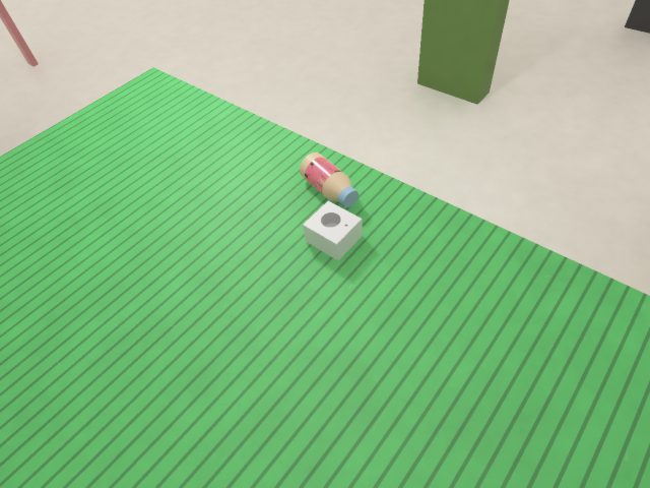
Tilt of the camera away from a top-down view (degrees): 39
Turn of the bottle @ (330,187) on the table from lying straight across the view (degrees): 53
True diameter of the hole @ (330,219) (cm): 2.9
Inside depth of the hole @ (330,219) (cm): 2.3
